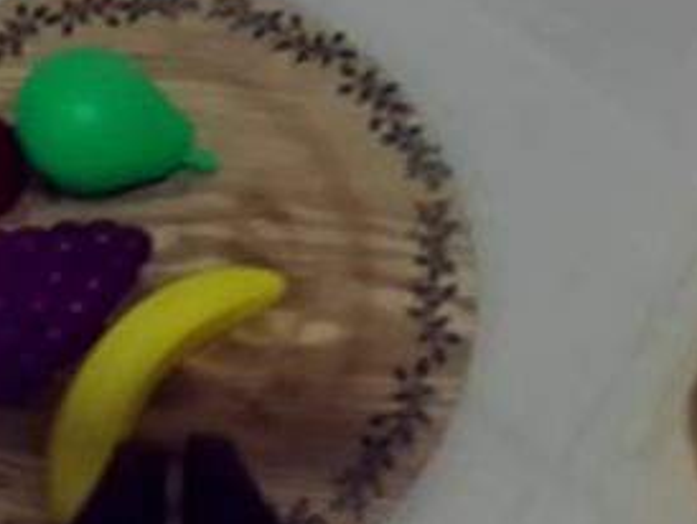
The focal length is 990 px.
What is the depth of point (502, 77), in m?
0.482
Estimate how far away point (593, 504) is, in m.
0.421
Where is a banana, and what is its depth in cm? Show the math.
Pixel: (214, 296)
Edges: (49, 467), (237, 267)
Size in pixels = sqrt((237 - 49)^2 + (467 - 267)^2) = 274 px
Actual size ≈ 11.4 cm
Depth = focal length * actual size / size in pixels = 990 * 11.4 / 274 = 41.2 cm
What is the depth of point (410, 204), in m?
0.452
